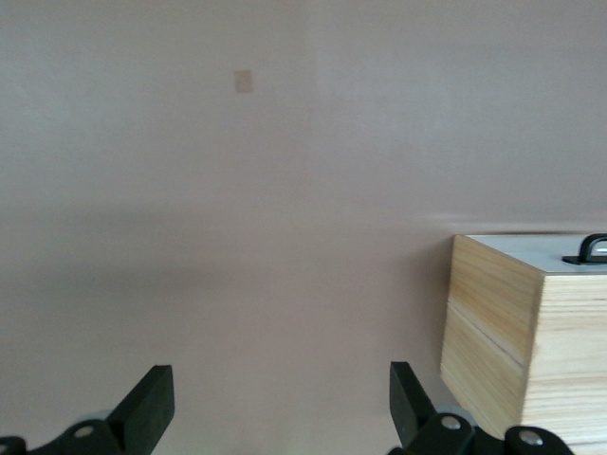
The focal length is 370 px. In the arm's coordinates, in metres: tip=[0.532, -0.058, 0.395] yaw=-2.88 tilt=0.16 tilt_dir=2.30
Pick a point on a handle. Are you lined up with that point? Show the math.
Handle: at (584, 258)
Spot straight below the gripper: (280, 213)
Error right in the picture ≈ 0.359 m
Error up in the picture ≈ -0.037 m
Picture right, in the arm's axes = (cos(yaw), sin(yaw)) = (cos(-2.88), sin(-2.88)) = (-0.966, -0.259)
Picture up, in the arm's axes = (-sin(yaw), cos(yaw)) = (0.259, -0.966)
Move = error right · picture right + error up · picture up = 0.359 · (-0.966, -0.259) + (-0.037) · (0.259, -0.966) = (-0.356, -0.057) m
New position = tip + move = (0.532, -0.058) + (-0.356, -0.057) = (0.176, -0.115) m
Length of the move = √((-0.356)² + (-0.057)²) = 0.361 m
Lined up (within 0.02 m)? 0.361 ≥ 0.02, so no
